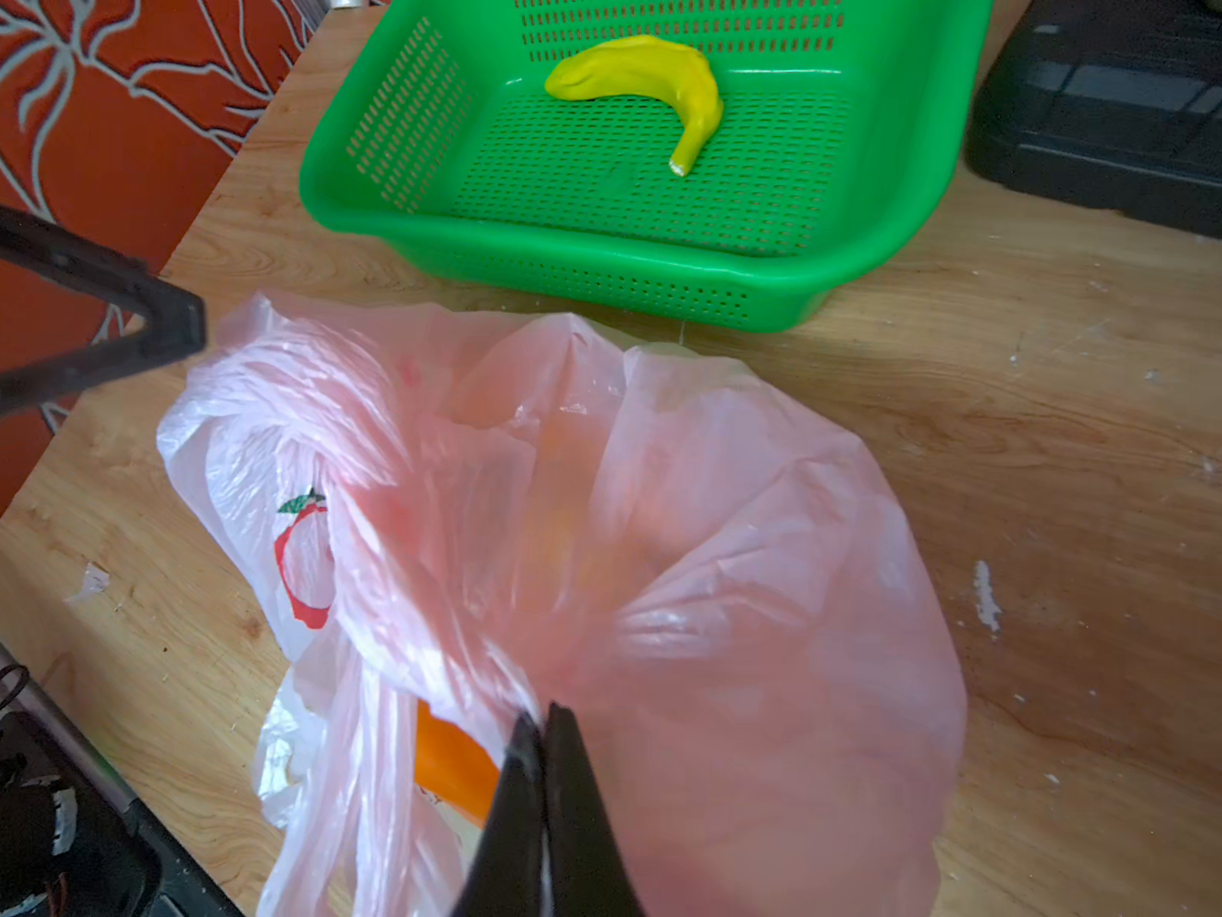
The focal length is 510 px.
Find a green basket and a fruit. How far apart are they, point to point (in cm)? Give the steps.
Green basket: pixel (519, 189), depth ≈ 41.0 cm
Fruit: pixel (641, 65), depth ≈ 37.6 cm
Gap in the image plane ≈ 11.5 cm
Depth gap = 41.0 - 37.6 = 3.4 cm
Straight-line distance = √(gap in the image plane² + depth gap²) = √(11.5² + 3.4²) = 12.0 cm
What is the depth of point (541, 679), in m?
0.096
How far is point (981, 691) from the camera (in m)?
0.219
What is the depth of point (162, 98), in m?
0.553
